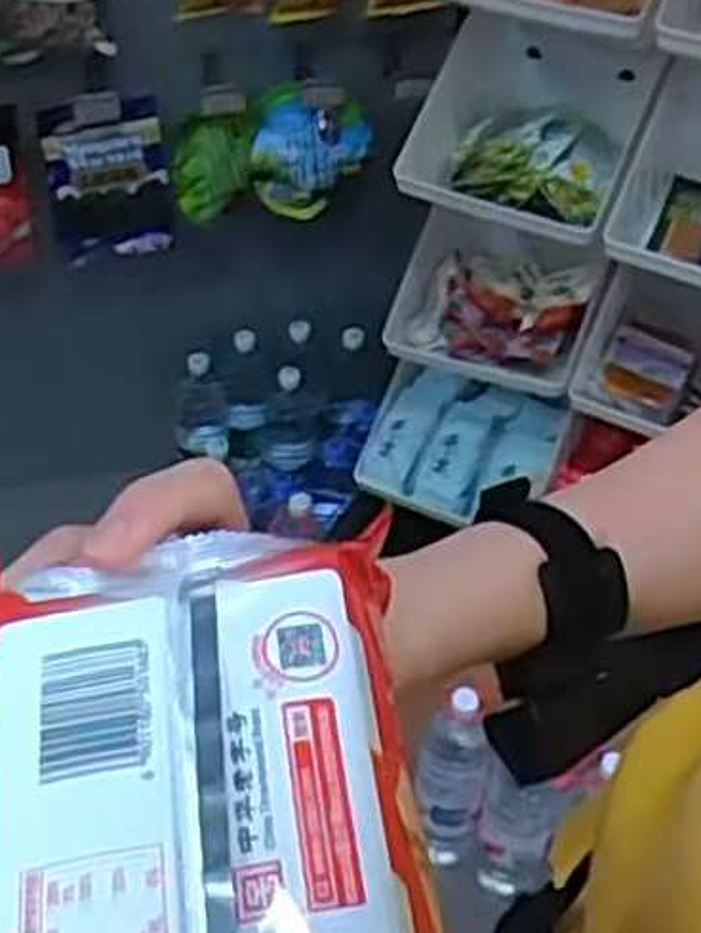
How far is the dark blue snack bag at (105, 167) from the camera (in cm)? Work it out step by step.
Edge pixels: (94, 94), (121, 256)
Physical size ≈ 22.8 cm
Size in pixels = √((121 - 94)² + (256 - 94)²) = 164 px
Focal length ≈ 1160 px
Depth = focal length × physical size / size in pixels = 1160 × 22.8 / 164 = 161.3 cm
